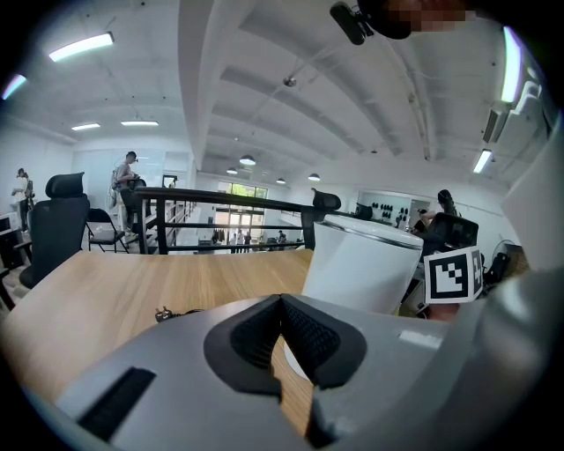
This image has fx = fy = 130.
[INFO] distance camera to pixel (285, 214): 705.9 cm
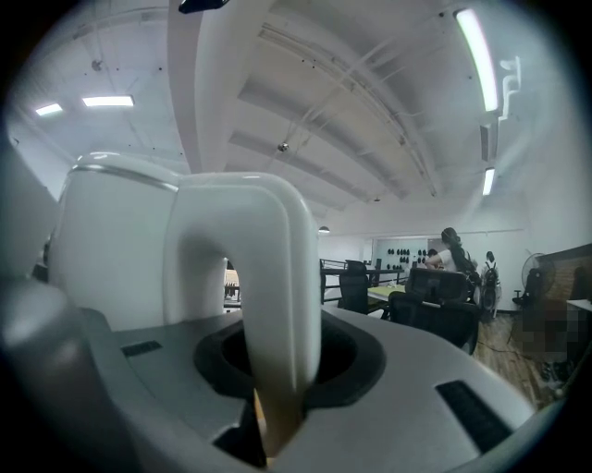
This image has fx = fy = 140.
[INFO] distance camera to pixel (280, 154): 348.3 cm
